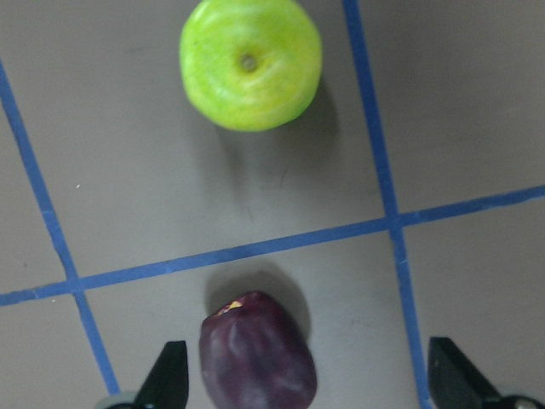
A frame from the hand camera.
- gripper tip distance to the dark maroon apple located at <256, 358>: 9.5 centimeters.
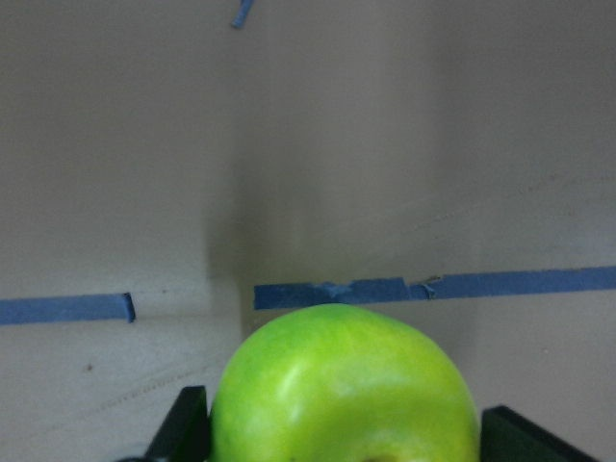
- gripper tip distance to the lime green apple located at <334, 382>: 3.0 centimeters.
